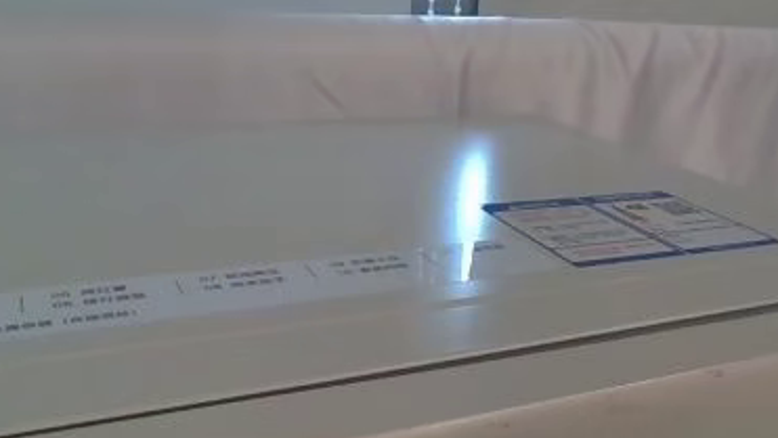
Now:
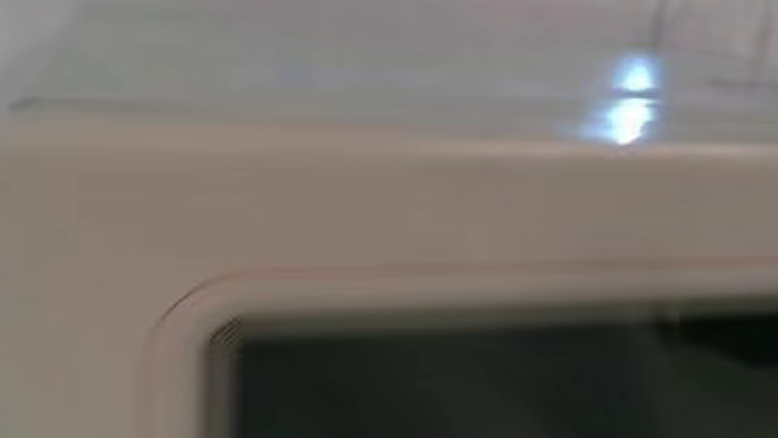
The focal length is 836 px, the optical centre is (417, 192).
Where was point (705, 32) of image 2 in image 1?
[521, 88]
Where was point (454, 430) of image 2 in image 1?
out of view
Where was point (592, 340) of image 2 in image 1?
out of view
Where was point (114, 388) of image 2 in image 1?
out of view
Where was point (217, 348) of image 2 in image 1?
out of view
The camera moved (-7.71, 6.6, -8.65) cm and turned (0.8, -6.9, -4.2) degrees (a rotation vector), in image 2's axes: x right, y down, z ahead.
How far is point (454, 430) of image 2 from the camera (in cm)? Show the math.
Same point in image 1: out of view, so can't triangulate
Depth by eye ~ 26.2 cm
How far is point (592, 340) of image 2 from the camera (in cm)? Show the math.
Same point in image 1: out of view, so can't triangulate
Depth by eye ~ 26.7 cm
